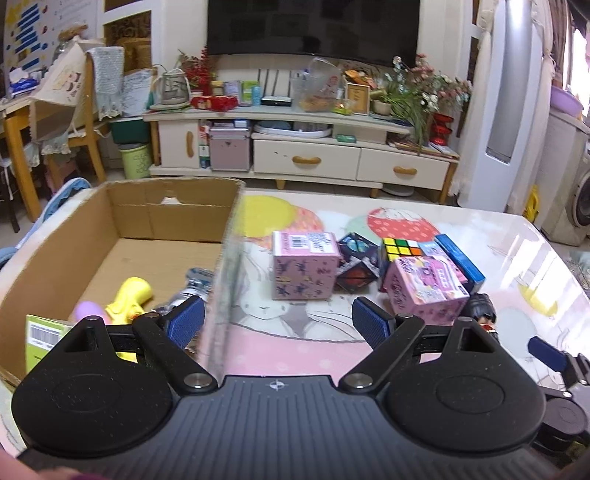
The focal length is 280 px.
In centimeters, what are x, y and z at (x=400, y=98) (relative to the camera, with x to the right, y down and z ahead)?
(60.4, -75.1, 128.1)

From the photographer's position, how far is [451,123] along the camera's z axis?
4.437 feet

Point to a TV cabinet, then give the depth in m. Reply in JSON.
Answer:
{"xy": [302, 148], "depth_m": 1.312}

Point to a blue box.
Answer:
[461, 259]

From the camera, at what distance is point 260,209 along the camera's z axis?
48.5cm

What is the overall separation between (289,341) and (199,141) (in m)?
1.298

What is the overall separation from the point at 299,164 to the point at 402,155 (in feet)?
1.684

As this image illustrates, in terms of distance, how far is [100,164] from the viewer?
130.4cm

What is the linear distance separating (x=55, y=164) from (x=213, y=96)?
3.365ft

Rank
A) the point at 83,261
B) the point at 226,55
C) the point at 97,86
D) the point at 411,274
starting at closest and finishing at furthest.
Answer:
1. the point at 411,274
2. the point at 83,261
3. the point at 97,86
4. the point at 226,55

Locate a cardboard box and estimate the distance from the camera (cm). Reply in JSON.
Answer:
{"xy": [173, 211], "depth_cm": 37.1}

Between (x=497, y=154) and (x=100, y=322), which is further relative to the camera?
(x=497, y=154)

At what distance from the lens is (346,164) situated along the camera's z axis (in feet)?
4.399

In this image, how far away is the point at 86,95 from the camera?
1.059m

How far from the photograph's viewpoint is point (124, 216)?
0.375 m

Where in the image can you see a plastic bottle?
(192,284)

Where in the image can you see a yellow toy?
(129,295)

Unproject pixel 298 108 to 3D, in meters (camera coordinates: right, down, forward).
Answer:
(0.061, -0.640, 1.270)

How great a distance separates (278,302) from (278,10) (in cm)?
151.9

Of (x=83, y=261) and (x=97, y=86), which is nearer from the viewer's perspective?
(x=83, y=261)

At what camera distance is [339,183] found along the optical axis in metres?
1.393

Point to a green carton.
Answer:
[41, 332]

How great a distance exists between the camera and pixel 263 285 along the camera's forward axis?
0.346 metres
